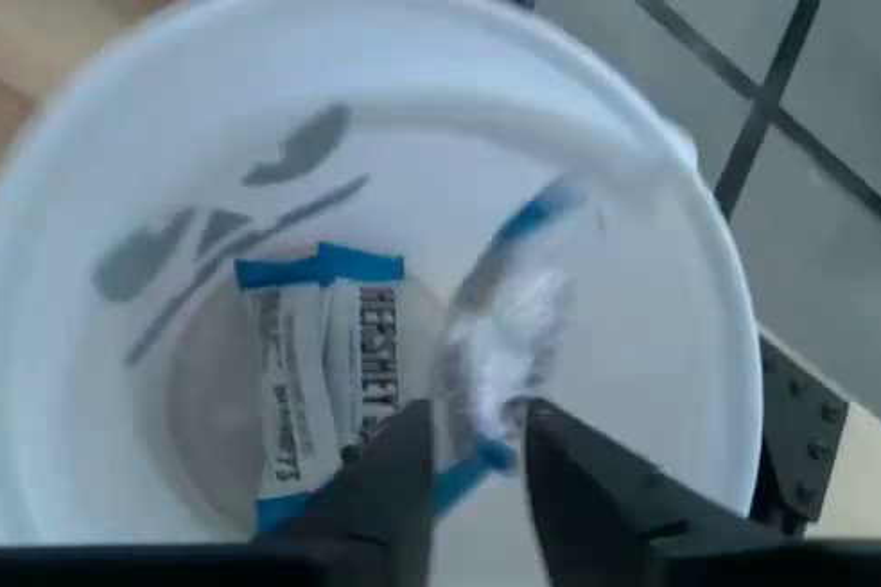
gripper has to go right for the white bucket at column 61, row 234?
no

